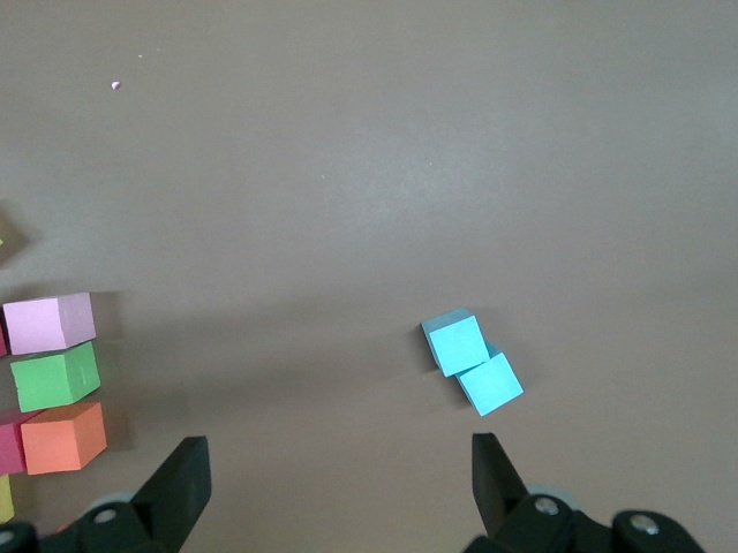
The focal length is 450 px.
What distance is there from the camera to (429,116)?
1.840 ft

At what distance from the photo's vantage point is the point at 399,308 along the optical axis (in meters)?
0.58

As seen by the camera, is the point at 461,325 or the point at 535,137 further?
the point at 535,137

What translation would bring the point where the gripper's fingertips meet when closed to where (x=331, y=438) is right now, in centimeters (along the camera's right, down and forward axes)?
(-4.3, 15.4, 43.1)

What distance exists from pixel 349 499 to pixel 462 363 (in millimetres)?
253

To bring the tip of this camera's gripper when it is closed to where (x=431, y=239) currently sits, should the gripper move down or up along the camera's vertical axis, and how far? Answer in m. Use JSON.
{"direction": "up", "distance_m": 0.110}

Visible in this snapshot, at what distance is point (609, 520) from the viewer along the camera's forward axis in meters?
0.63

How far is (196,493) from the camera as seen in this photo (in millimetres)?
139

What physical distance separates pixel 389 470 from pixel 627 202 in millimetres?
480

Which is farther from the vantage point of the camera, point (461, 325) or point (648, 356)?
point (648, 356)

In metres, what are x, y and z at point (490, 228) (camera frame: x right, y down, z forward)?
(0.154, -0.064, 0.578)

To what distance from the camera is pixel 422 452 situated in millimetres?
604

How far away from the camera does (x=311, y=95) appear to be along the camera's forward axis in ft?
1.80

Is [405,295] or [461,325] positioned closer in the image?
[461,325]

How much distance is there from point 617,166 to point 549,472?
1.396 ft

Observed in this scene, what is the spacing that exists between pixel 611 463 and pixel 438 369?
285 mm

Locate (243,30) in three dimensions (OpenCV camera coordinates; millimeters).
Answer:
(-155, -302, 538)

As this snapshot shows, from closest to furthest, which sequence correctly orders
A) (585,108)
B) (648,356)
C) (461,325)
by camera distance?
(461,325) < (585,108) < (648,356)

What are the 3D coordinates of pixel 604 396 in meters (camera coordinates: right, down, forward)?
(0.321, 0.163, 0.610)

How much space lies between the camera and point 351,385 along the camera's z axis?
58.9 centimetres

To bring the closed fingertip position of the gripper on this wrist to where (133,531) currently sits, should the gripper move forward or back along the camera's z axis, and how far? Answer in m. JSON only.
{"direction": "back", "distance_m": 0.067}

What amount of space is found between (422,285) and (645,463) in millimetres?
409

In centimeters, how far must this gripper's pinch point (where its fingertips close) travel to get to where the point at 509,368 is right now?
42.0

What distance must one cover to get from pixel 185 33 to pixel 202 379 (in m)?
0.43

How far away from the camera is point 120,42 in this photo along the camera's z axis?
20.89 inches

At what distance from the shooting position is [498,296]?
1.929 feet

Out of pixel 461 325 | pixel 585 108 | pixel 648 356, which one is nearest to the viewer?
pixel 461 325
